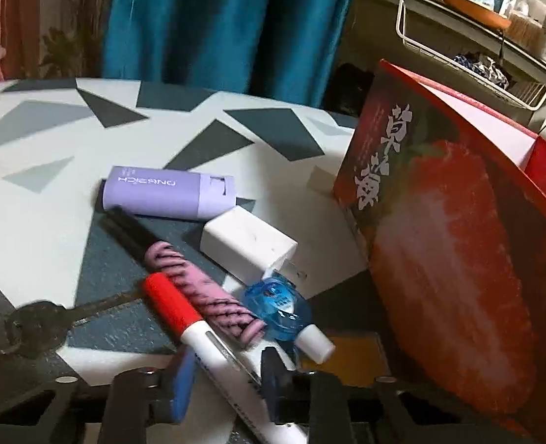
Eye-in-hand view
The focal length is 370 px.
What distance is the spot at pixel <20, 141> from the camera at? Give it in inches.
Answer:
11.3 in
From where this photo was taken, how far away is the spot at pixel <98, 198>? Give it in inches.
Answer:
9.8 in
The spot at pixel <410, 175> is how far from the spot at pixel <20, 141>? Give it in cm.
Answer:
33.5 cm
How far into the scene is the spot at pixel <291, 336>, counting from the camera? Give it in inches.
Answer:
7.4 in
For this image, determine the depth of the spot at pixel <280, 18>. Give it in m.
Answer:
0.505 m
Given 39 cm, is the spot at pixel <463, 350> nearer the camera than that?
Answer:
yep
